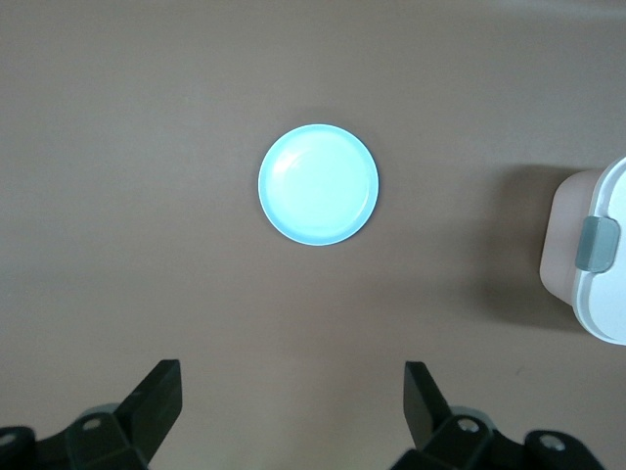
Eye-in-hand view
<question>Report the depth value at the empty blue plate. Tell me briefly.</question>
<answer>Roughly 0.595 m.</answer>
<question>i wonder if the empty blue plate is wider than 0.4 m
True or false?</question>
<answer>False</answer>
<question>What's the depth of the box in this frame? Tell me briefly.</question>
<answer>The depth is 0.439 m.</answer>
